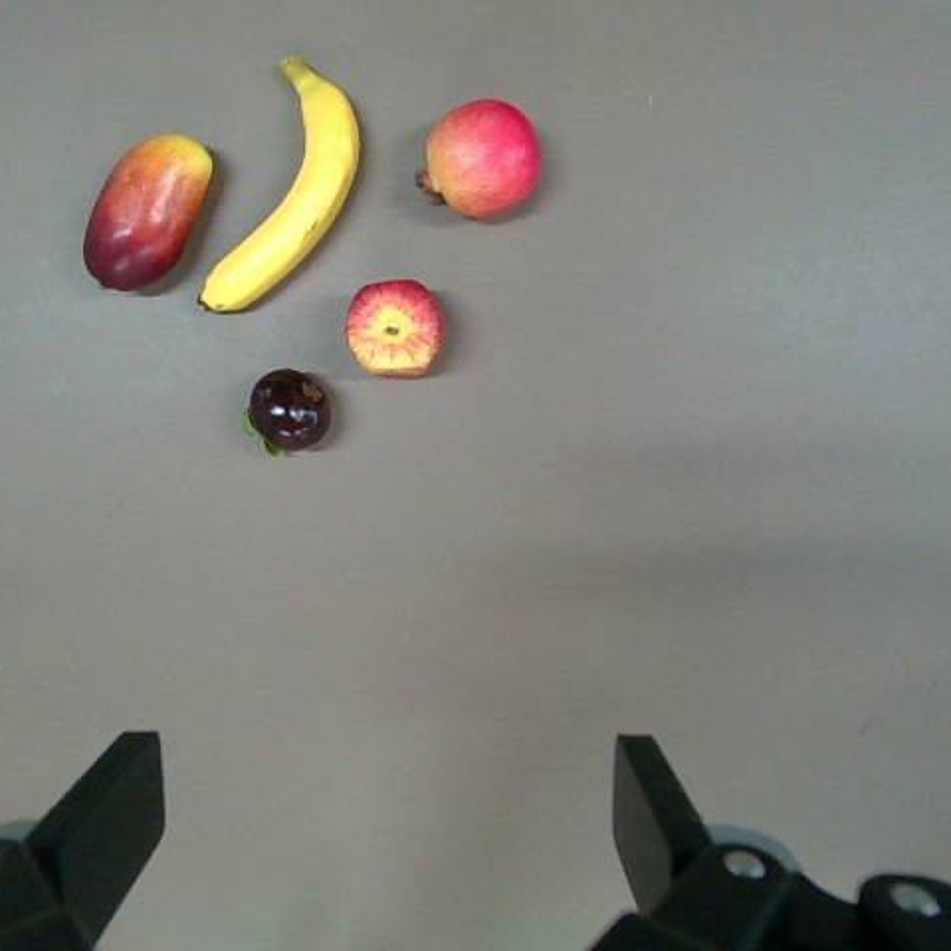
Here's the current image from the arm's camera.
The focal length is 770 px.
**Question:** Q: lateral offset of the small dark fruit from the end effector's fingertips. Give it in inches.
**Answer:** 3.7 inches left

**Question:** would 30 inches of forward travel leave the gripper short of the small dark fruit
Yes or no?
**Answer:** no

